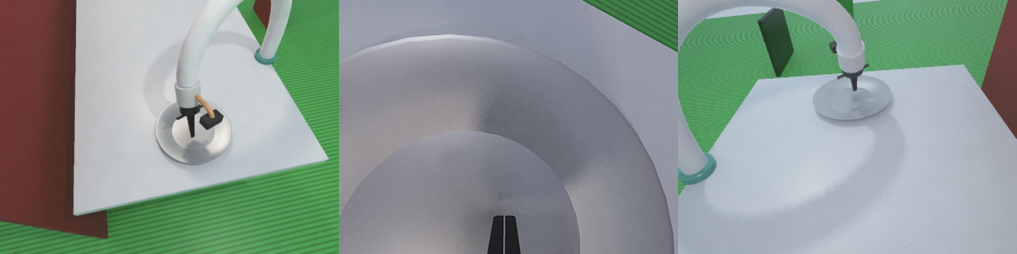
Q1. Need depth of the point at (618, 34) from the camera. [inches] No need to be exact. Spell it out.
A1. Seven inches.

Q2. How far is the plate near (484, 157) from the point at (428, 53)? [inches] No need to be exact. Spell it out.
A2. Three inches.

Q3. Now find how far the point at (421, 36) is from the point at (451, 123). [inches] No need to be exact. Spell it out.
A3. Two inches.

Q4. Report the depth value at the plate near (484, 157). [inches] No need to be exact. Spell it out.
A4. Six inches.

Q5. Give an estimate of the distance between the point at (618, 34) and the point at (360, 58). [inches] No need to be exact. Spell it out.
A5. Seven inches.

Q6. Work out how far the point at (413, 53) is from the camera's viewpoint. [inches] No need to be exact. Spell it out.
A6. Five inches.

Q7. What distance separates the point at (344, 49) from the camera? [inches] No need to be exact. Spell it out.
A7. Six inches.

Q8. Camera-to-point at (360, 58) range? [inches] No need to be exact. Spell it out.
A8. Five inches.

